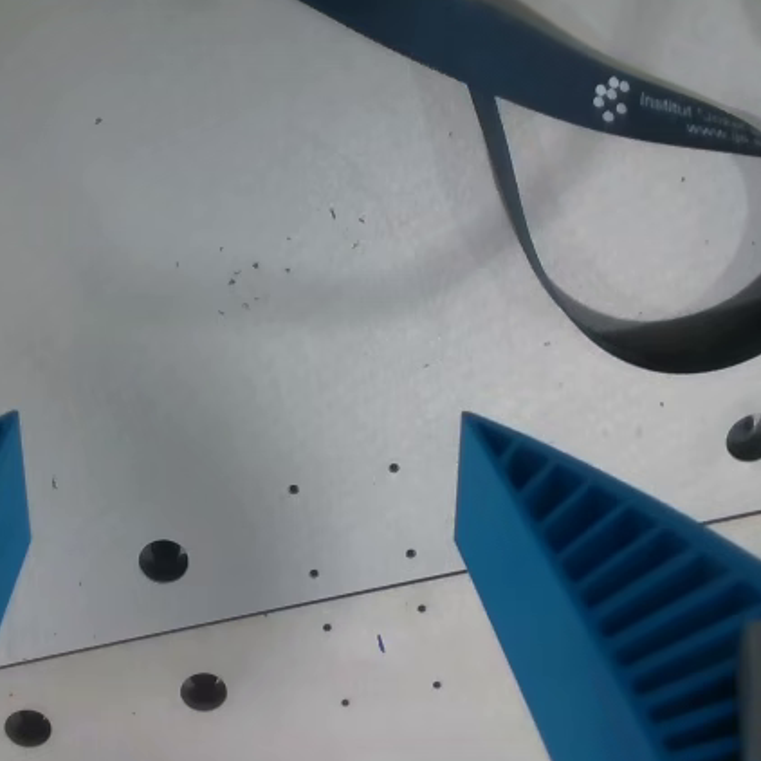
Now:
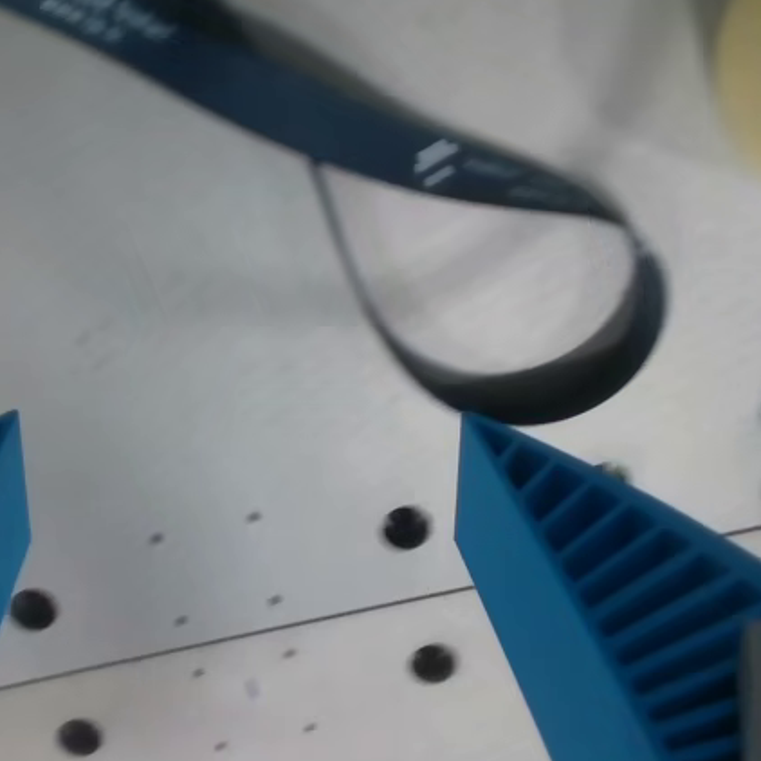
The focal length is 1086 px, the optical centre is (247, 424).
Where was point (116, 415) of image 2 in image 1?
[261, 362]
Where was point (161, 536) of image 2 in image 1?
[296, 488]
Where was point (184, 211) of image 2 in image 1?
[346, 151]
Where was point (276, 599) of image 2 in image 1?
[411, 553]
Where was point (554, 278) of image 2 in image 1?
[718, 222]
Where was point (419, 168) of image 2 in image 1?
[596, 106]
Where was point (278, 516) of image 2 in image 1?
[419, 466]
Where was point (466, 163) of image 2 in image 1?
[641, 101]
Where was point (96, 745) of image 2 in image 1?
[220, 700]
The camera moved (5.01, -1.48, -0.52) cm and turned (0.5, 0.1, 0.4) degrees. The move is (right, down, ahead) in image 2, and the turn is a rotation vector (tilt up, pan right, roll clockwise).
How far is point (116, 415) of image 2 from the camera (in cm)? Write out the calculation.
In image 1: (261, 362)
Lens distortion: small
With the camera's turn undone = (261, 362) rotated by (-0.5, -0.1, -0.4) degrees = (259, 371)
Parallax in x = 259 - 116 = 143 px
Pixels from centre = 259 - 247 = 12 px
Depth = (focal length · move right - pixels from centre · move ahead) / parallax = (1086 · 5.01 - 12 · (-0.52)) / 143 = (5440.86 - (-6.24)) / 143 = 5447.1 / 143 = 38.1 cm
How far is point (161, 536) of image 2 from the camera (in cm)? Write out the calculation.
In image 1: (296, 488)
Lens distortion: small
With the camera's turn undone = (296, 488) rotated by (-0.5, -0.1, -0.4) degrees = (295, 497)
Parallax in x = 295 - 161 = 134 px
Pixels from centre = 295 - 247 = 48 px
Depth = (focal length · move right - pixels from centre · move ahead) / parallax = (1086 · 5.01 - 48 · (-0.52)) / 134 = (5440.86 - (-24.96)) / 134 = 5465.82 / 134 = 40.8 cm
